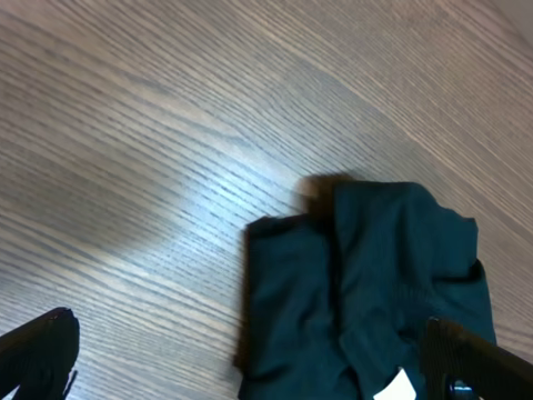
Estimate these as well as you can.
Distance of the black garment at (369, 270) from the lens? The camera sees the black garment at (369, 270) at a depth of 264 millimeters.
Checking alignment with the black garment at (369, 270): does the arm go left or right? The black garment at (369, 270) is positioned to the gripper's right.
